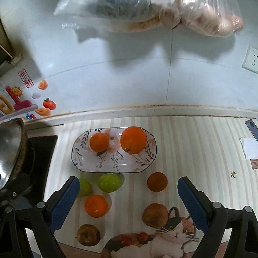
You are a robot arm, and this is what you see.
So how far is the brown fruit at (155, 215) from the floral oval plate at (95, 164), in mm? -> about 234 millimeters
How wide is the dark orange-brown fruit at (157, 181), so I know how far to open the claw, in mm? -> about 55 millimeters
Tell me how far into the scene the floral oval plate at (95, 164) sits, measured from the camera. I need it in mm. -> about 397 millimeters
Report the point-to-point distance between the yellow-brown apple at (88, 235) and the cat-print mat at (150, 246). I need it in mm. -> about 167 millimeters
